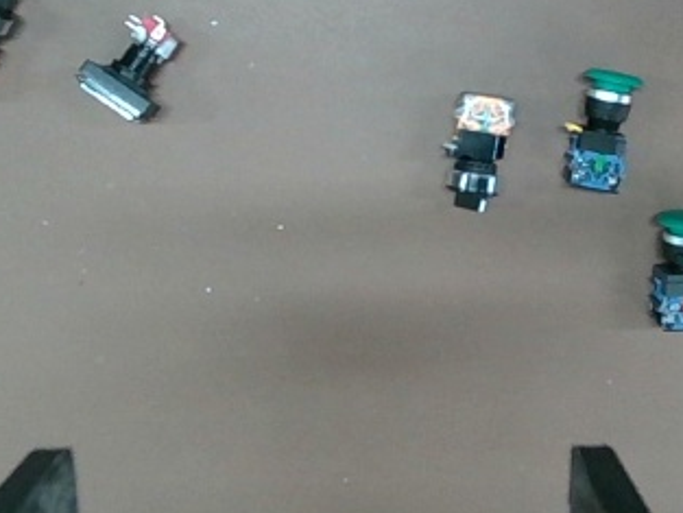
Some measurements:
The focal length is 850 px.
### Find any green-capped push buttons. Give the pixel, then the depth in centimeters.
(598, 134), 55 centimetres

### Estimate the camera's range to the spot at pixel (581, 234). (Unit: centimeters) No need to be exact.
58

